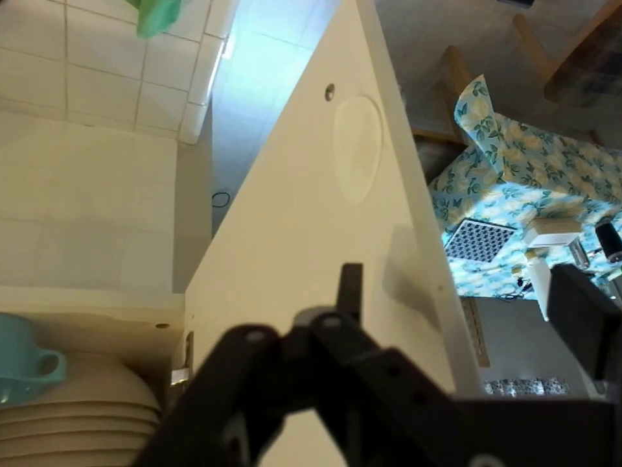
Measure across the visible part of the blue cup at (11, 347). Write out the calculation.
Real size ≈ 8.9 cm
Edges: (11, 314), (11, 404)
Size in pixels = 404 - 314 = 90 px
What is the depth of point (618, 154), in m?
2.106
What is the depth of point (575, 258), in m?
2.157
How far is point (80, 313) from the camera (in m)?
0.467
